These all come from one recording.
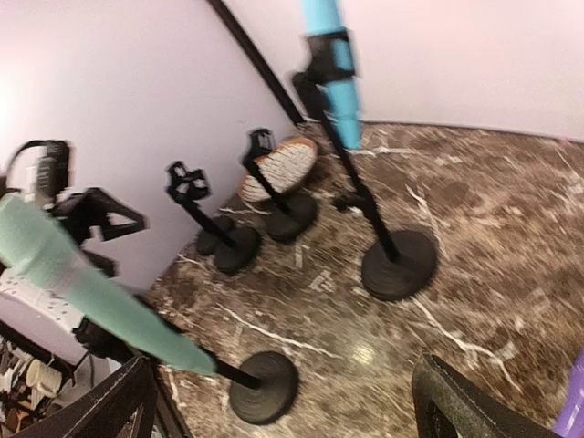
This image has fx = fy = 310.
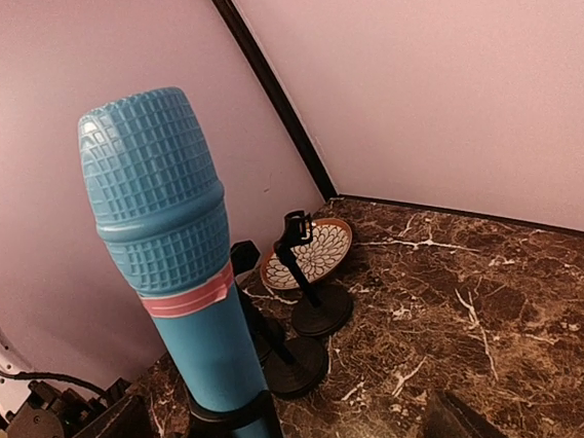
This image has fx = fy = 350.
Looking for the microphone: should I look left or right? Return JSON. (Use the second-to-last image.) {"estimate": "left"}
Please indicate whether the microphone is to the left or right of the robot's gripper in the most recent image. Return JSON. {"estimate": "left"}
